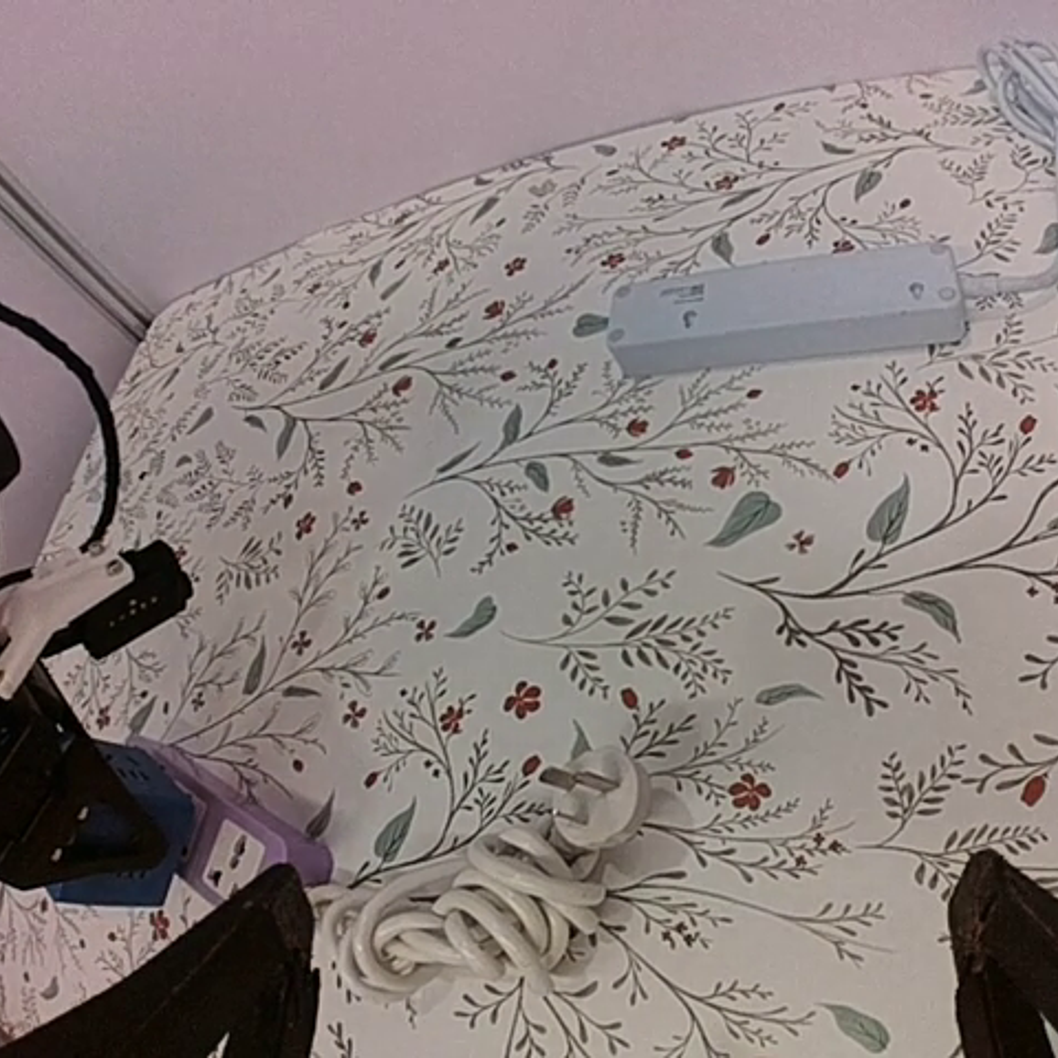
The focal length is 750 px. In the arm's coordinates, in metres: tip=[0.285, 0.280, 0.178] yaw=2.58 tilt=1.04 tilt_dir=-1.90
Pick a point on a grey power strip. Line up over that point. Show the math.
Grey power strip: pixel (876, 298)
Spot straight below the gripper: (812, 925)
Error right in the image ~ 0.068 m
Error up in the image ~ 0.246 m
Image right, in the arm's axes = (cos(yaw), sin(yaw)) = (cos(2.58), sin(2.58)) = (-0.846, 0.533)
Image up, in the arm's axes = (-sin(yaw), cos(yaw)) = (-0.533, -0.846)
Move = error right * image right + error up * image up = 0.068 * (-0.846, 0.533) + 0.246 * (-0.533, -0.846) = (-0.189, -0.172) m
Target = tip + move = (0.285, 0.280) + (-0.189, -0.172) = (0.096, 0.108) m
Length of the move = sqrt((-0.189)**2 + (-0.172)**2) = 0.256 m
Lined up to begin with (within 0.02 m)? 0.256 >= 0.02, so no
